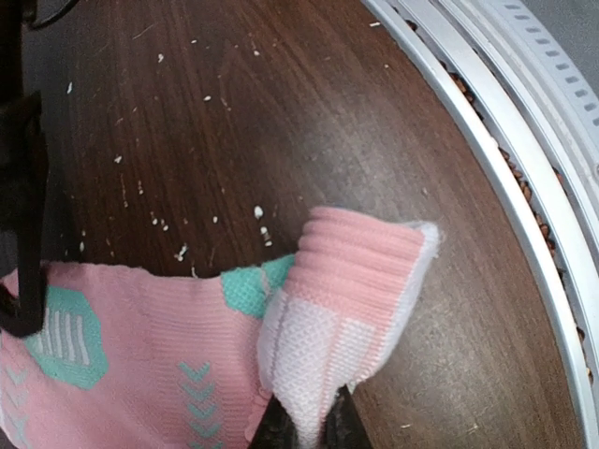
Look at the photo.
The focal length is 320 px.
### In gripper terms, how much left/right and up/down until the tool tip points at the pink sock at pixel column 335, row 320? (Unit: cm)
0.6 cm right / 3.4 cm up

